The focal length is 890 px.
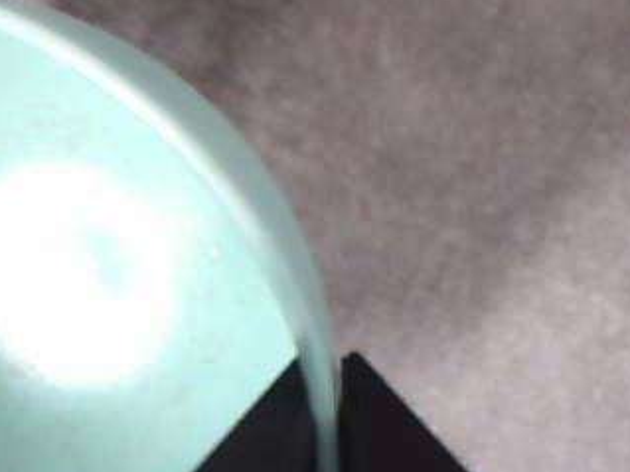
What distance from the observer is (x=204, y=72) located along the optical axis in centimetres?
18.6

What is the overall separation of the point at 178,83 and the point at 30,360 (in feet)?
0.26

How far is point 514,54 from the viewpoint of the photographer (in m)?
0.17

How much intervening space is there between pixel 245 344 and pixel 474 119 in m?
0.07

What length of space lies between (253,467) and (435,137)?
0.10m

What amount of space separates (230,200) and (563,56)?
0.312ft

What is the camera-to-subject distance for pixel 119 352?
170 millimetres

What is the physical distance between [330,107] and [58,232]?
59 millimetres

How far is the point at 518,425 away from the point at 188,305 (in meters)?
0.08

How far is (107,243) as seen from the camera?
0.16m

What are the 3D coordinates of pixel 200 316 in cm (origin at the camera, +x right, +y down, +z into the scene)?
(-2.0, 1.4, 16.1)

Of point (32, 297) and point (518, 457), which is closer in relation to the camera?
point (32, 297)

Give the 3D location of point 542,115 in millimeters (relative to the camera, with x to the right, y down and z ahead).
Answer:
(45, -24, 173)

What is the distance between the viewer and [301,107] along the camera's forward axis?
7.21 inches

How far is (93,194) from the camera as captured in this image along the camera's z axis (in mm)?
159

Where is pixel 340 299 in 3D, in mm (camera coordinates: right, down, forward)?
(6, 13, 192)

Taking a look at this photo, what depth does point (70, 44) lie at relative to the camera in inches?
3.95

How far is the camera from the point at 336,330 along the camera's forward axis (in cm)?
19.4

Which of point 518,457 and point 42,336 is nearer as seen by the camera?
point 42,336

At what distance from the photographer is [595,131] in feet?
0.56

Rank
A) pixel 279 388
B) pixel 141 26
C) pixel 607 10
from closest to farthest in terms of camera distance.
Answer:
pixel 279 388
pixel 607 10
pixel 141 26

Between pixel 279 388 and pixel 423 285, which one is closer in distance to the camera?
pixel 279 388

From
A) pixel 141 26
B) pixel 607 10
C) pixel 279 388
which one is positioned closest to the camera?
pixel 279 388
